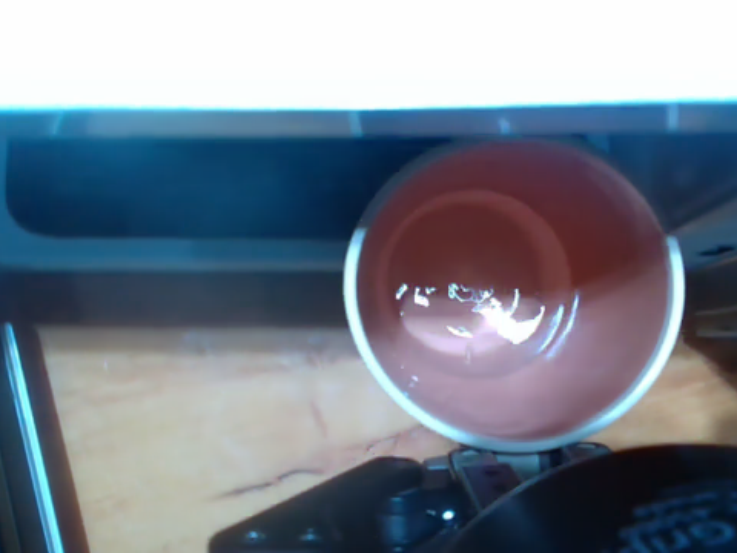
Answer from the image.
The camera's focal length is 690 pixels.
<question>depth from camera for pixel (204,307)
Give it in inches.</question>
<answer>Looks like 14.9 in.</answer>
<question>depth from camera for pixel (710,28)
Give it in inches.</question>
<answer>Looks like 3.9 in.</answer>
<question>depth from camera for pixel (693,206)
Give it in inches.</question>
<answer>Looks like 8.5 in.</answer>
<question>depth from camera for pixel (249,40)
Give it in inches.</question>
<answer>Looks like 4.1 in.</answer>
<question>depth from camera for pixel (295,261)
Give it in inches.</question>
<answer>Looks like 12.6 in.</answer>
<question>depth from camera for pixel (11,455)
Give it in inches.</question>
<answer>Looks like 13.3 in.</answer>
